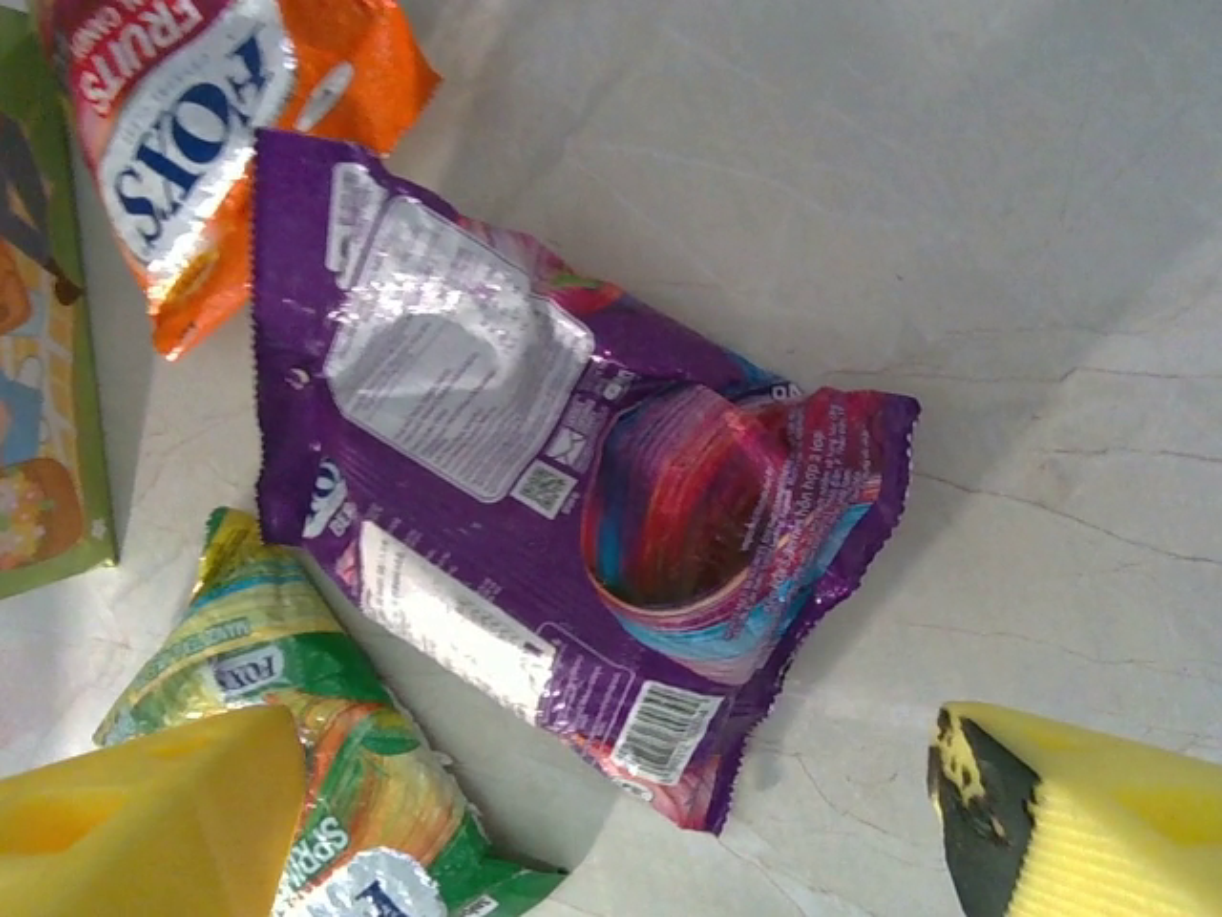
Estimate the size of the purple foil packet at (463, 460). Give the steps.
Physical size ≈ 15.3 cm
Edges: (258, 366), (815, 621)
Size in pixels = sqrt((815 - 258)^2 + (621 - 366)^2) = 613 px
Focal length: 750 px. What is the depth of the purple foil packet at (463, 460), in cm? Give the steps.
Depth = focal length * physical size / size in pixels = 750 * 15.3 / 613 = 18.7 cm
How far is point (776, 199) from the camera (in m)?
0.173
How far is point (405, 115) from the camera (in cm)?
19.2
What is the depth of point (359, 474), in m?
0.187
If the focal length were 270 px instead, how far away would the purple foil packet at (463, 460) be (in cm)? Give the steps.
Depth = focal length * physical size / size in pixels = 270 * 15.3 / 613 = 6.7 cm
